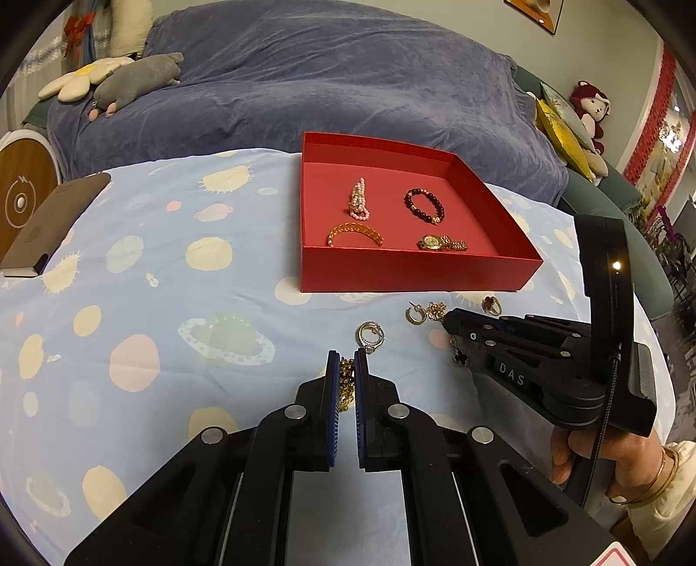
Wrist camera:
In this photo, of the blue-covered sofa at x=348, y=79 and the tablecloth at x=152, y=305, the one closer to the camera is the tablecloth.
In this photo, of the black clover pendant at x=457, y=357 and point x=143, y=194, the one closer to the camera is the black clover pendant at x=457, y=357.
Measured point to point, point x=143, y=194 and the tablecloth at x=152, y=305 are 19.7 cm apart.
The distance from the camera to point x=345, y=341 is 19.4 cm.
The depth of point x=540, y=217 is 42.4 cm.
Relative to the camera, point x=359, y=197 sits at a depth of 29.3 cm.
